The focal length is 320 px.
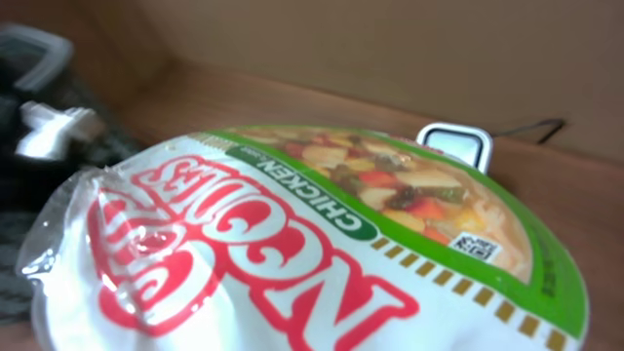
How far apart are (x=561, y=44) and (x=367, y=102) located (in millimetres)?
304

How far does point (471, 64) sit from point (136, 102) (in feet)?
2.507

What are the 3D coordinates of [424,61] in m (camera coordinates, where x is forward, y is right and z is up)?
(0.456, 0.167, 0.163)

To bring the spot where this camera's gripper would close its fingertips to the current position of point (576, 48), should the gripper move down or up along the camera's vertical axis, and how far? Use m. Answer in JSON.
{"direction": "up", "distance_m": 0.171}

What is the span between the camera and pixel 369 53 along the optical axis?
0.497 meters

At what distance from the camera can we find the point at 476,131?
0.397m

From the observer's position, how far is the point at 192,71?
0.819m

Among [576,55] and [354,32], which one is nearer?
[576,55]

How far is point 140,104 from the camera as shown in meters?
0.795

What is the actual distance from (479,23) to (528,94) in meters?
0.119

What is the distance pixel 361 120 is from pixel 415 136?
0.339 ft

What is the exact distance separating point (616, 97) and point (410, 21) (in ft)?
0.820

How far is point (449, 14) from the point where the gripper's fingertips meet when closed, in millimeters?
404

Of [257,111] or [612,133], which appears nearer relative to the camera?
[612,133]

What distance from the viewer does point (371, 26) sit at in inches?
17.93

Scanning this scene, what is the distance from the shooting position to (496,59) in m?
0.395

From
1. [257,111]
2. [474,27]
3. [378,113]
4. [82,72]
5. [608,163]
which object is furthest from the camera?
[82,72]

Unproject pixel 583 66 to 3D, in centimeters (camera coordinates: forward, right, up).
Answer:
(34.9, 30.6, 12.0)

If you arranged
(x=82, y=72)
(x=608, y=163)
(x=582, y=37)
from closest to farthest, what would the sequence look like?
(x=582, y=37), (x=608, y=163), (x=82, y=72)

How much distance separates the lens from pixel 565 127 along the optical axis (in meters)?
0.419

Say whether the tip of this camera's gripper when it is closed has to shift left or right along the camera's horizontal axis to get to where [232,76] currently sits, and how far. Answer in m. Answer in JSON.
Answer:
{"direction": "left", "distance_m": 0.184}

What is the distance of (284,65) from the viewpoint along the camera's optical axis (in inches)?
25.43

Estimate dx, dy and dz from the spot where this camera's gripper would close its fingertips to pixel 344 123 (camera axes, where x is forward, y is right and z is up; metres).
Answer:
(0.487, 0.065, 0.128)

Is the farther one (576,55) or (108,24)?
(108,24)

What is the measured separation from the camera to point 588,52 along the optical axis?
335mm

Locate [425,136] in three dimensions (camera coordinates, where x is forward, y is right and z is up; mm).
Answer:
(417, 154, 51)

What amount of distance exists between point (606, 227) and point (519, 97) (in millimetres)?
189
